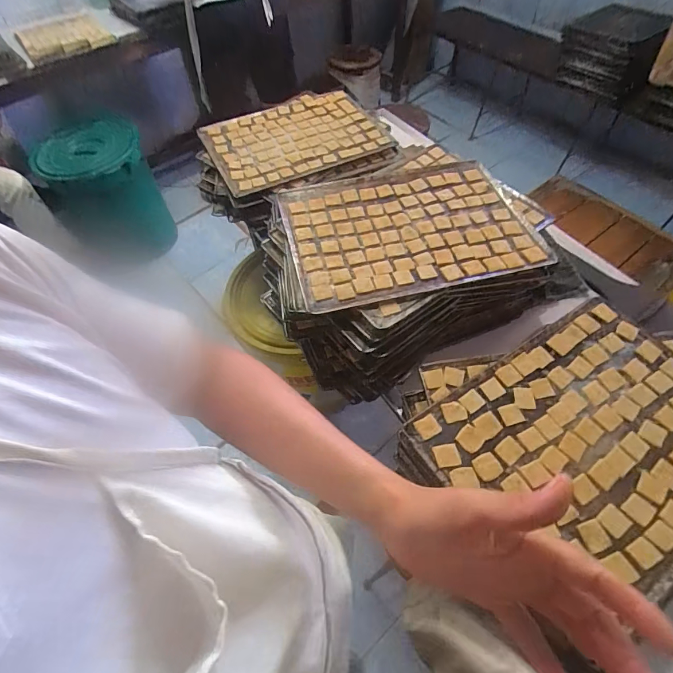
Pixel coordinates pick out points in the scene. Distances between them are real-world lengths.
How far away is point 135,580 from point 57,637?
0.04 m

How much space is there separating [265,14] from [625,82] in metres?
1.81

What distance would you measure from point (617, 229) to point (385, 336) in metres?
1.86

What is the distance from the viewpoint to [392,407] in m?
0.72

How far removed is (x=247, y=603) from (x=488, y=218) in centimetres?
74.3

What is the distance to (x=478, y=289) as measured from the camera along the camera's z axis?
705 millimetres

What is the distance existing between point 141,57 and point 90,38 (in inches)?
11.69

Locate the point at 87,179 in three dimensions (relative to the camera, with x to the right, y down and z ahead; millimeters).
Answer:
(-1186, -751, 1912)

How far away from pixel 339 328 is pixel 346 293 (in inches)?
2.36

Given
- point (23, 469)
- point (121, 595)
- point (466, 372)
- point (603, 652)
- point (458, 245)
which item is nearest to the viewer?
point (23, 469)

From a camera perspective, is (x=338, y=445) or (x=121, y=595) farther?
(x=338, y=445)

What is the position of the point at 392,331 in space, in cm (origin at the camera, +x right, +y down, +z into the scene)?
(9.1, -0.9, 64.8)

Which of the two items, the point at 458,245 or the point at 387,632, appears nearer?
the point at 458,245

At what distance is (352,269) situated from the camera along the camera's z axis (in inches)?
27.53

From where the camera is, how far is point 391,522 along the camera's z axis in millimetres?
290

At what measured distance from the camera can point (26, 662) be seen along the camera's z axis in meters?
0.16

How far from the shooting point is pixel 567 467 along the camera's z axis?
56.0cm

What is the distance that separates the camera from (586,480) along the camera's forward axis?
54.7 centimetres

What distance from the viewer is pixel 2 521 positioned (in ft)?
0.54

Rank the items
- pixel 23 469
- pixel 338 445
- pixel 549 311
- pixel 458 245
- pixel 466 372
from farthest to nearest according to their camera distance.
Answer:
pixel 549 311
pixel 458 245
pixel 466 372
pixel 338 445
pixel 23 469

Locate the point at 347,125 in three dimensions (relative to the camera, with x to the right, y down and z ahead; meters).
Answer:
(0.031, -0.585, 1.110)

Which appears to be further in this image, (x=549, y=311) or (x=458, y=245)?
(x=549, y=311)

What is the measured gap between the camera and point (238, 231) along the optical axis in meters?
2.11
